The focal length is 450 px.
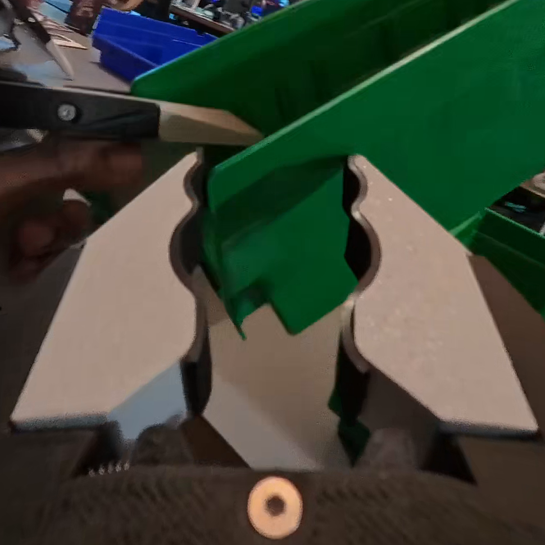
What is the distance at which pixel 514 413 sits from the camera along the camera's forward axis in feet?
0.221

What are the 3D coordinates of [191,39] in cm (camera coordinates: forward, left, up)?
(97.6, 18.6, 54.9)

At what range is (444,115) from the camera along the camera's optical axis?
0.147 m

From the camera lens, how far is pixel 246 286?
15.3 cm

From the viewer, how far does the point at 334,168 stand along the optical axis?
138 millimetres

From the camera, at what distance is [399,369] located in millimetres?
73

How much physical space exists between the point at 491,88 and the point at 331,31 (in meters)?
0.097

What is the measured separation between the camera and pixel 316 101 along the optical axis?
23.1cm

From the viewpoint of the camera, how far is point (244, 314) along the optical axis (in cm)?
16.1

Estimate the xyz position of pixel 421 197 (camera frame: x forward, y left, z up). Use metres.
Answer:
(0.167, -0.057, 0.030)

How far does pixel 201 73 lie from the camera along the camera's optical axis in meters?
0.201

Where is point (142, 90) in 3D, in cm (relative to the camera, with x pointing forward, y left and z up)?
(19.8, 6.0, 8.5)

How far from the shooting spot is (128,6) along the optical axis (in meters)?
1.007
